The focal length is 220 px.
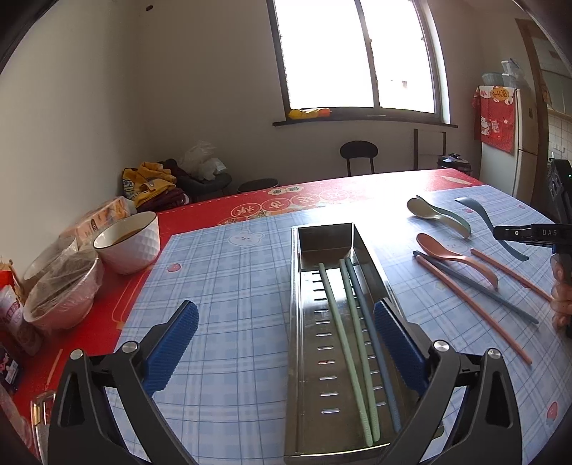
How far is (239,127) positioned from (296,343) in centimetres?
127.4

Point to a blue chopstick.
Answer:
[481,288]

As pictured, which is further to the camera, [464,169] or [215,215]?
[464,169]

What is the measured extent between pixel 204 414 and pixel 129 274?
0.31 m

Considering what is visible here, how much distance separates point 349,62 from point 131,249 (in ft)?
5.47

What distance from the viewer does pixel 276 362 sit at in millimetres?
178

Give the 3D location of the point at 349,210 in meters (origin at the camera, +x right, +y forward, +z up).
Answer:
(0.136, 0.440, 0.058)

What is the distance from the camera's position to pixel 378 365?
156 millimetres

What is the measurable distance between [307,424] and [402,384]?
0.273ft

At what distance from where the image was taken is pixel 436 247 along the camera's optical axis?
26.5 cm

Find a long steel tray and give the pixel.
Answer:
[302, 322]

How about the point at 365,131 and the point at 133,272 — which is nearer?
the point at 133,272

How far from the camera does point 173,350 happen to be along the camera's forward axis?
0.254ft

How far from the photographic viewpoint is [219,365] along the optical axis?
178 millimetres

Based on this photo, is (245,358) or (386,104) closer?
(245,358)

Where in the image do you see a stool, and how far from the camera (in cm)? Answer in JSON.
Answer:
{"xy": [358, 154], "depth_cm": 124.4}

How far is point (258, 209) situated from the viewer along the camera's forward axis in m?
0.51

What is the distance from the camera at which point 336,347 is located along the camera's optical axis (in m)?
0.18

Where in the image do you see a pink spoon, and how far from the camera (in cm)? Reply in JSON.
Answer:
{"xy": [450, 256], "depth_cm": 24.1}

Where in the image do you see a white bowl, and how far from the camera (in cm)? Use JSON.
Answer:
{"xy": [129, 241], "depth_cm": 29.7}

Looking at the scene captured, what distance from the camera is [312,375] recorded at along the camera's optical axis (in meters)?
0.16

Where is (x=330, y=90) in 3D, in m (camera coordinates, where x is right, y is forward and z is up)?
(0.318, 1.237, 1.005)
